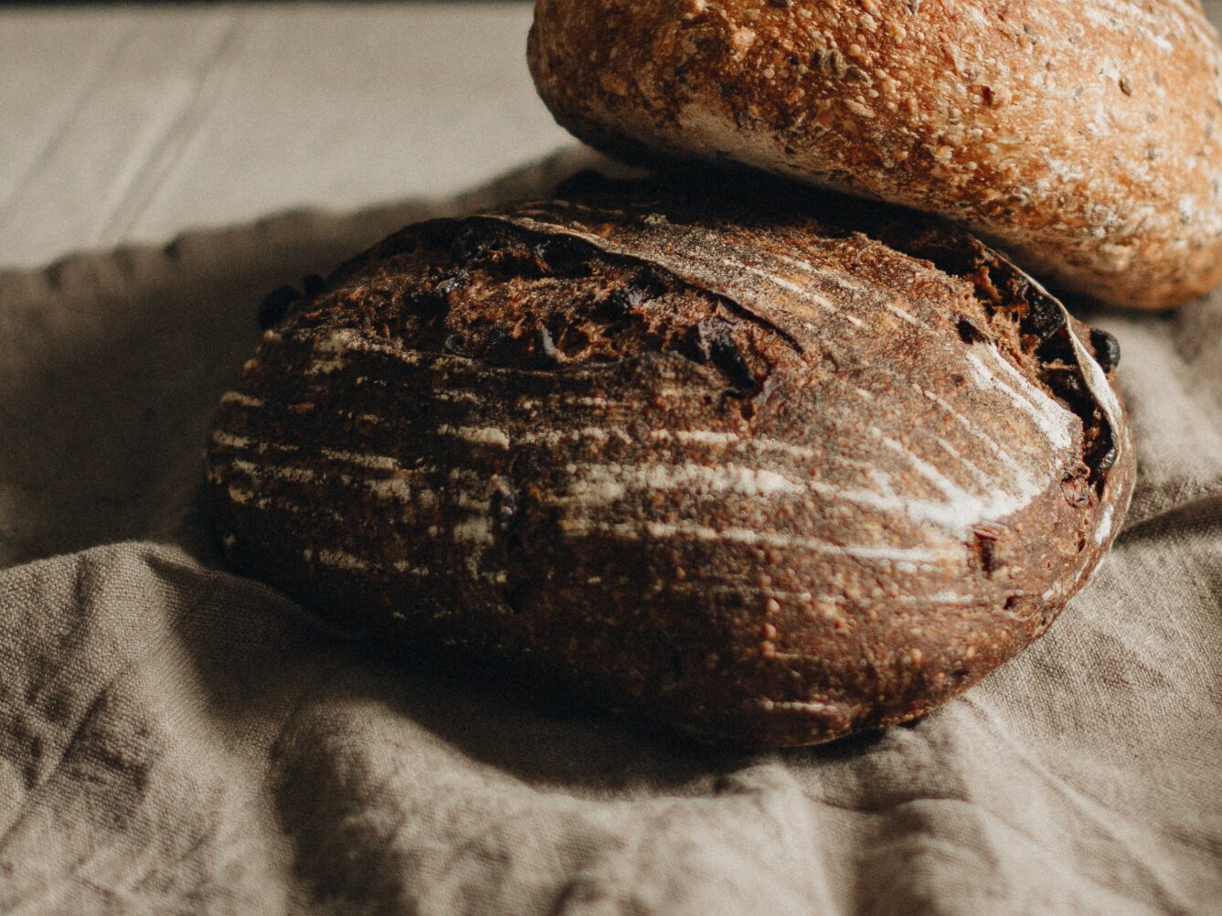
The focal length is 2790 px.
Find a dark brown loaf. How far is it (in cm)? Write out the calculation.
Location: (686, 452)
Endpoints: (216, 431), (1128, 480)
Apparent size = sqrt((1128 - 216)**2 + (480 - 431)**2) = 913 px
Real size ~ 22.5 cm
Depth = focal length * real size / apparent size = 2790 * 22.5 / 913 = 68.8 cm
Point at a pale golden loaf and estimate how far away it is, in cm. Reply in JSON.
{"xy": [918, 52], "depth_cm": 72.2}
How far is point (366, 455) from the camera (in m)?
0.70
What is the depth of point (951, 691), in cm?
67.8
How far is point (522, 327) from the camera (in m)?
0.70
